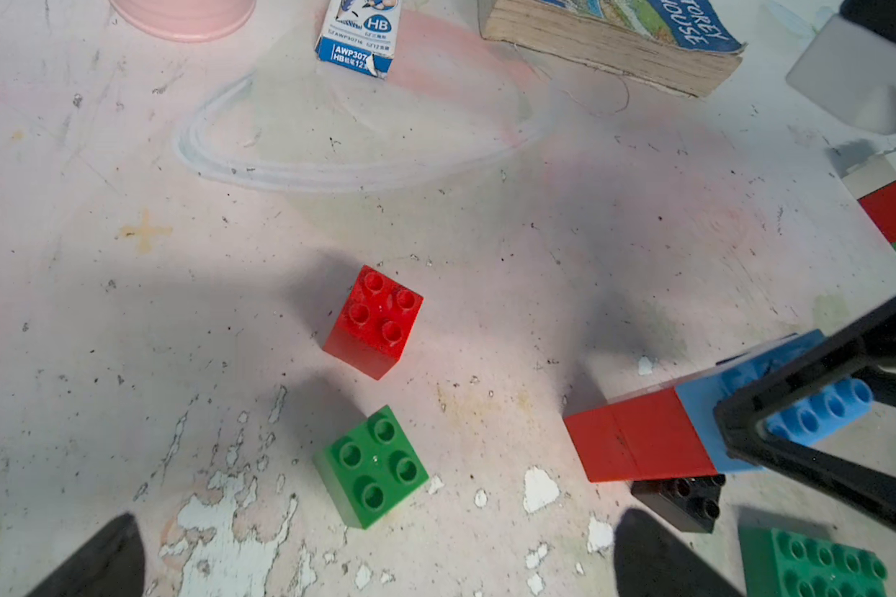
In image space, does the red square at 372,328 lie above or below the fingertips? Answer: The red square at 372,328 appears above the fingertips in the picture.
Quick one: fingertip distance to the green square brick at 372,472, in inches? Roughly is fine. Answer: The fingertips are 4in from the green square brick at 372,472.
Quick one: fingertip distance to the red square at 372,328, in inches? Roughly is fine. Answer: The fingertips are 5in from the red square at 372,328.
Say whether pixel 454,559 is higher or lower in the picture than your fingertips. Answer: In the picture, pixel 454,559 appears lower than the fingertips.
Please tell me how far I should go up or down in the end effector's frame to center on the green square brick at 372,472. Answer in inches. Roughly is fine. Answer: The gripper's vertical error to the green square brick at 372,472, expressed in its own frame, is 3in down.
